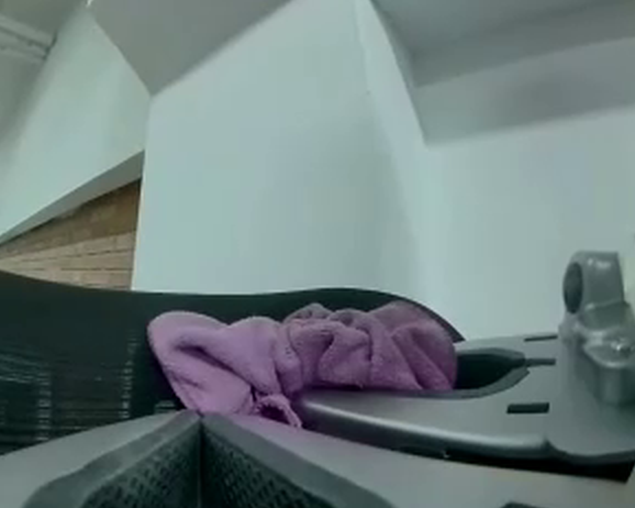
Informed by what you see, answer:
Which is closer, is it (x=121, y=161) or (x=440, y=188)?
(x=440, y=188)

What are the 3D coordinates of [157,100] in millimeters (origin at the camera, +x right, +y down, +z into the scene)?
(-283, -295, 528)

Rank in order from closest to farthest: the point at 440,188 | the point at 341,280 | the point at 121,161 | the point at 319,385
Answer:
the point at 319,385
the point at 341,280
the point at 440,188
the point at 121,161

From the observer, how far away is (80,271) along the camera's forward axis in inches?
41.40

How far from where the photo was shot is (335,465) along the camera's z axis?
7.7 centimetres

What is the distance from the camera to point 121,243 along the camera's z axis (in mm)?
895

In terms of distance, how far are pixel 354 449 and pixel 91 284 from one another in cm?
121.1

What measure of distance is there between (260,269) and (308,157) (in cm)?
13.3

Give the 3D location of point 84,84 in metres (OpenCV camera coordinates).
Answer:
(-0.852, -0.681, 0.964)

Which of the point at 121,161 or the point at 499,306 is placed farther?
the point at 121,161

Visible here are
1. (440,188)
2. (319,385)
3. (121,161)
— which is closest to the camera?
(319,385)

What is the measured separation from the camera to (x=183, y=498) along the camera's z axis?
8.6 centimetres

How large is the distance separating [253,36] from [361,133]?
0.784 feet

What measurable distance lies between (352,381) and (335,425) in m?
0.019

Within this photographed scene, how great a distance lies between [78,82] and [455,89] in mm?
1382

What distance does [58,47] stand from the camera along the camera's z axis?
1420 mm

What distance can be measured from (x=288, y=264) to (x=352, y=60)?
22.4cm

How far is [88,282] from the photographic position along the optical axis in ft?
3.276

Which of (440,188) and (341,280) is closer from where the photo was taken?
(341,280)

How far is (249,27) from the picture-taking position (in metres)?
0.411

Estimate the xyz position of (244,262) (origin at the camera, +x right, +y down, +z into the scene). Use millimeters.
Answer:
(-83, 10, 378)

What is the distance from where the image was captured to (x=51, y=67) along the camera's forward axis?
1.396 m

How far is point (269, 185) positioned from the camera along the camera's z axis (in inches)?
14.66
